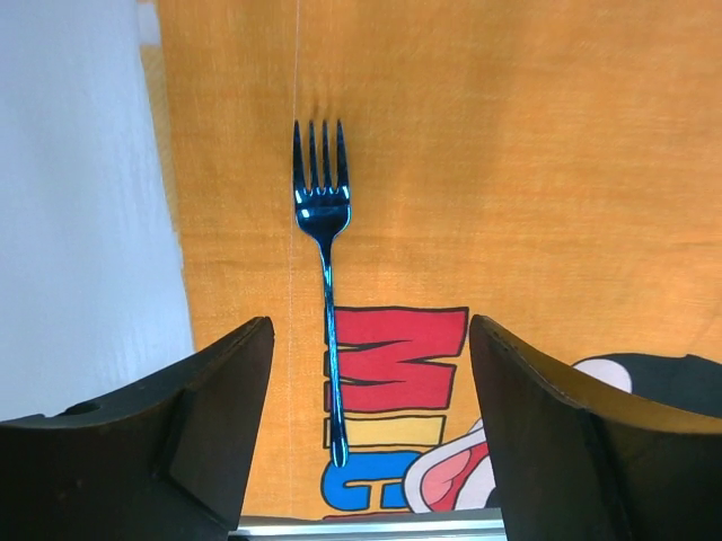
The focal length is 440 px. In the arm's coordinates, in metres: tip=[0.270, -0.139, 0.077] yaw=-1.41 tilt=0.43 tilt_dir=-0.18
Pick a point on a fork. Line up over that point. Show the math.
Fork: at (322, 205)
Going straight down, the gripper lands at: (350, 252)
Offset right in the image ≈ -0.011 m
Offset up in the image ≈ 0.024 m
Image right, in the arm's axes = (cos(yaw), sin(yaw)) = (cos(-1.41), sin(-1.41)) = (0.160, -0.987)
Image up, in the arm's axes = (-sin(yaw), cos(yaw)) = (0.987, 0.160)
Move = offset right × image right + offset up × image up = -0.011 × (0.160, -0.987) + 0.024 × (0.987, 0.160) = (0.022, 0.015) m
New position = tip + move = (0.270, -0.139) + (0.022, 0.015) = (0.292, -0.124) m
Length of the move = √(0.022² + 0.015²) = 0.027 m
Lined up before the move (within 0.02 m)? 0.027 ≥ 0.02, so no
